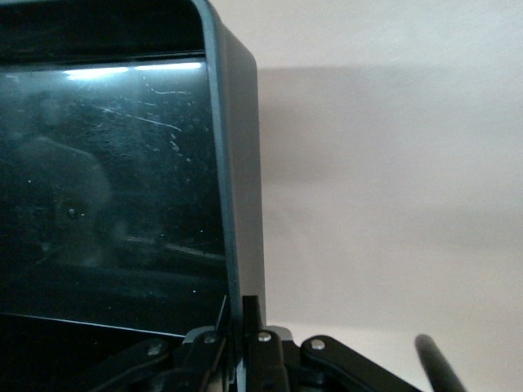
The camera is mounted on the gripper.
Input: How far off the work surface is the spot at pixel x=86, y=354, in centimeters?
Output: 14.1
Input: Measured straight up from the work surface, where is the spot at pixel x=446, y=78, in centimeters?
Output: 0.0
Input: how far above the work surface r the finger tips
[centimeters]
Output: 16.5
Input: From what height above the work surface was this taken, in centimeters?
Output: 29.4
